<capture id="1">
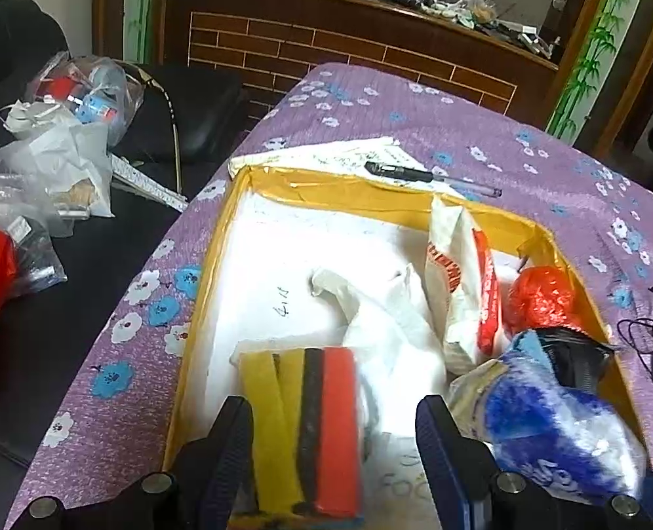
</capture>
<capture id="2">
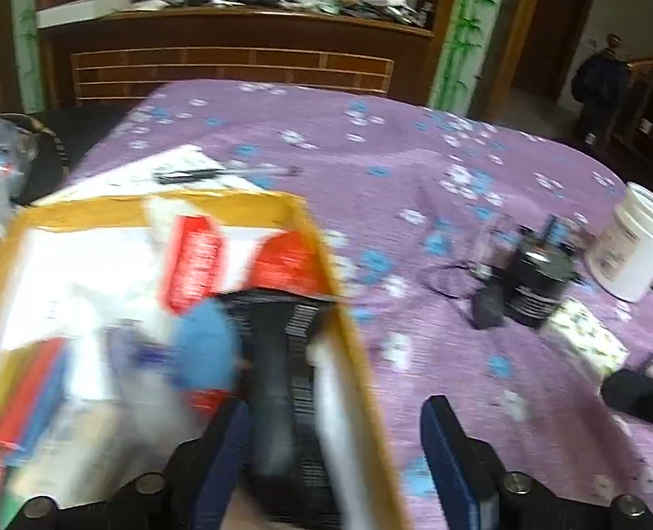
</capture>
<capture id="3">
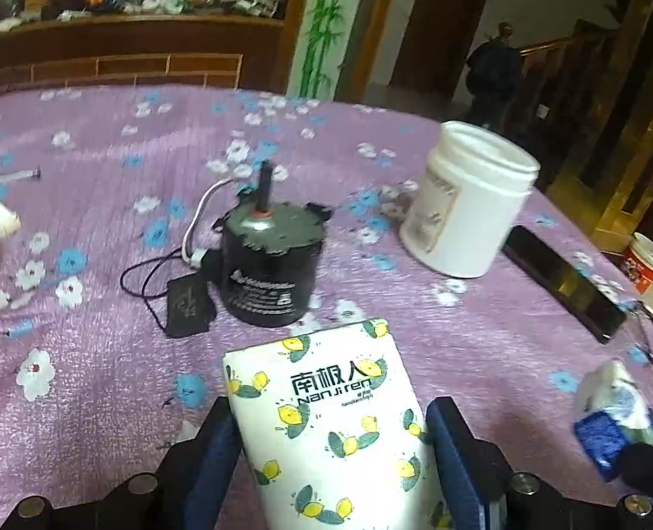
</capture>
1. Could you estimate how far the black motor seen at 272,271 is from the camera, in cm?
around 21.1 centimetres
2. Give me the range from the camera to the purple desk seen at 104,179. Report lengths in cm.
around 31.9 centimetres
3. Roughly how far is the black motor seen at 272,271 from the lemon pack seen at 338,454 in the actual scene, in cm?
around 12.7 centimetres
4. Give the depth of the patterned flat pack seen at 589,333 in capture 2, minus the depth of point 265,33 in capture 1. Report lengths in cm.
-72.9 centimetres
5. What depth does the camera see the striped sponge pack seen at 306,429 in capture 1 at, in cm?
around 13.4 centimetres
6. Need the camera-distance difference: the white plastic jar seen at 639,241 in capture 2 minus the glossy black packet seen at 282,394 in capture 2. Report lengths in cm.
around 13.2 centimetres
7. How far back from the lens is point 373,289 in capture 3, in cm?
around 27.8 centimetres
